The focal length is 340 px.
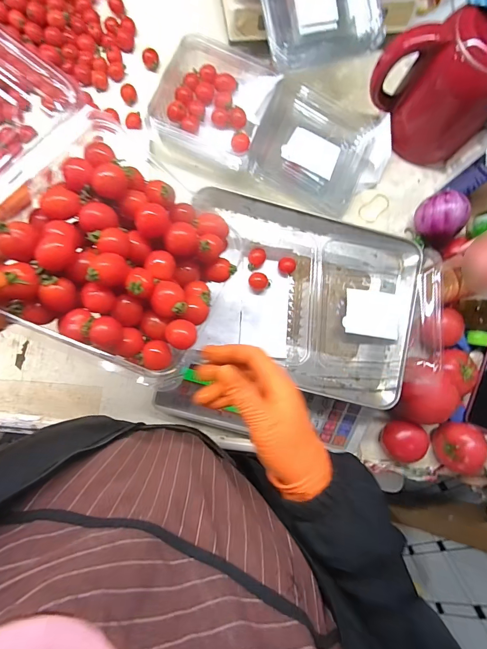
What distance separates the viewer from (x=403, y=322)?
0.456m

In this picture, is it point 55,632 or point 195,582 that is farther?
point 195,582

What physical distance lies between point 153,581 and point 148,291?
0.179 m

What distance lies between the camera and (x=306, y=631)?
0.187 meters

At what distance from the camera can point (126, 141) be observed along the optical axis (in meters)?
0.566

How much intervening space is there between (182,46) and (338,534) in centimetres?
66.3

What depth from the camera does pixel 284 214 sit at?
0.468m

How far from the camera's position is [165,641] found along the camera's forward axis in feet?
0.529

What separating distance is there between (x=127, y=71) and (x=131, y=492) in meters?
0.662

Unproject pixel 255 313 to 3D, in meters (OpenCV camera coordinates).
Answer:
(0.016, -0.014, 0.442)

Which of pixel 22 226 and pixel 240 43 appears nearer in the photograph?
pixel 22 226

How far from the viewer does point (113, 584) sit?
0.533 ft

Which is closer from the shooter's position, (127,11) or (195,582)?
(195,582)

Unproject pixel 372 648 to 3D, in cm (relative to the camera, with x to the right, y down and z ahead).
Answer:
(8.1, 20.5, 21.3)

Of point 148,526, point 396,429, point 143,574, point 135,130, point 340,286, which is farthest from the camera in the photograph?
point 135,130

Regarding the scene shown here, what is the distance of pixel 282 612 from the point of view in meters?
0.190

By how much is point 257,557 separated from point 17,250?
0.256 meters

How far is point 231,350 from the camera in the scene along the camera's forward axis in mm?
298

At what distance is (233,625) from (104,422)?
10.98 inches

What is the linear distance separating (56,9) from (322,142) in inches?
18.89

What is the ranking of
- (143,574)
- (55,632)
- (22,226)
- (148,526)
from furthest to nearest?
(22,226)
(148,526)
(143,574)
(55,632)

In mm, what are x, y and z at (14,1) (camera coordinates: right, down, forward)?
(-358, -504, 527)

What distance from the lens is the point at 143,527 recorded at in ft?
0.655
